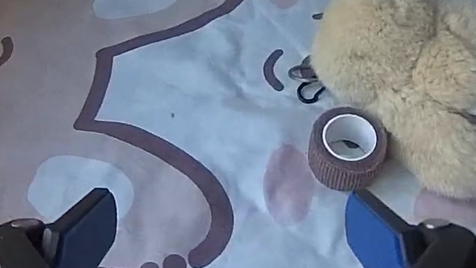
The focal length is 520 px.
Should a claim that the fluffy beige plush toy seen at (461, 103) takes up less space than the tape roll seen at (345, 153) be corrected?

yes

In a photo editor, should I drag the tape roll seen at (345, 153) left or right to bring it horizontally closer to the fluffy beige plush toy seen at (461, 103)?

right

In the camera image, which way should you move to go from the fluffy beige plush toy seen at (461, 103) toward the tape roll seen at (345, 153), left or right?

left

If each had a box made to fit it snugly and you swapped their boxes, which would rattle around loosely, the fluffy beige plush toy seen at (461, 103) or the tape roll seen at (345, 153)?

the tape roll

